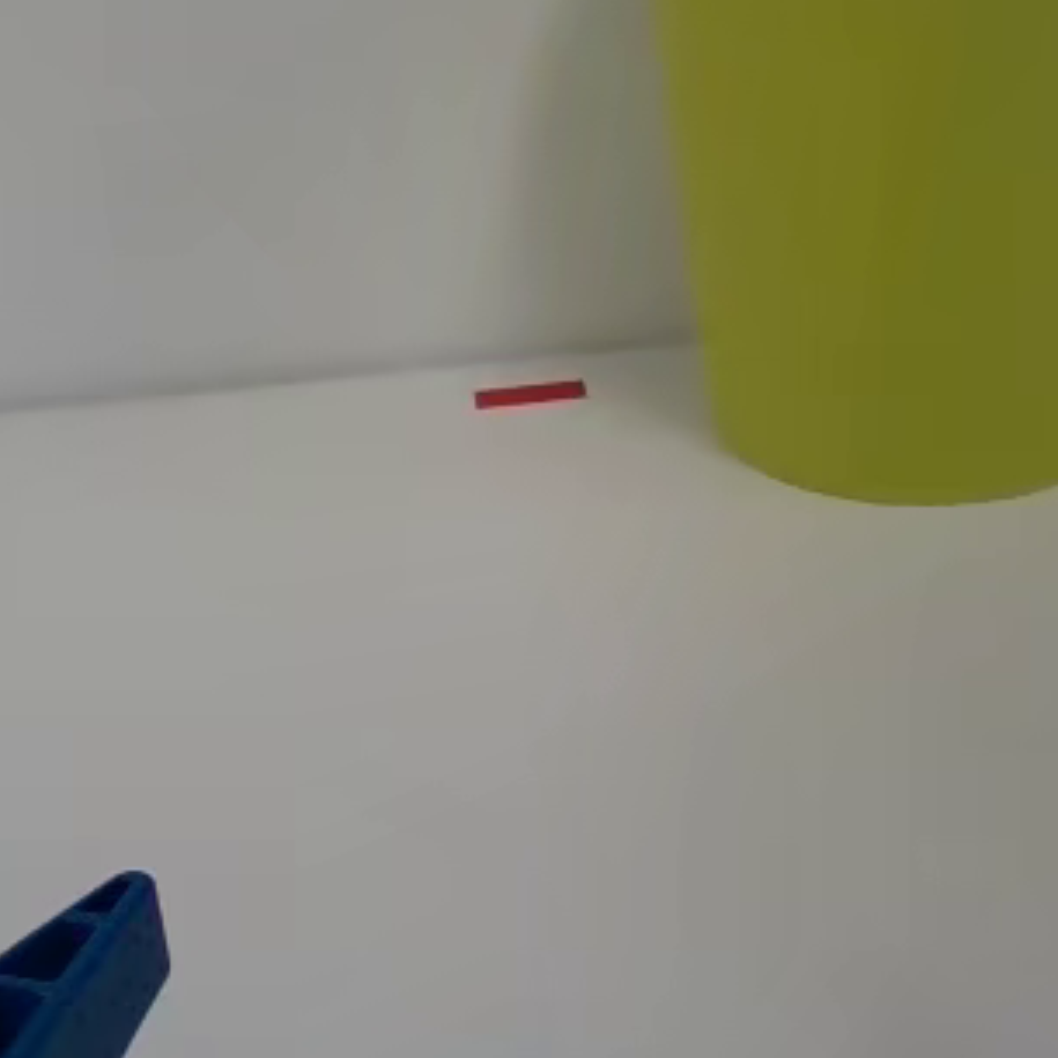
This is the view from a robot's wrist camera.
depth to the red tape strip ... 0.572 m
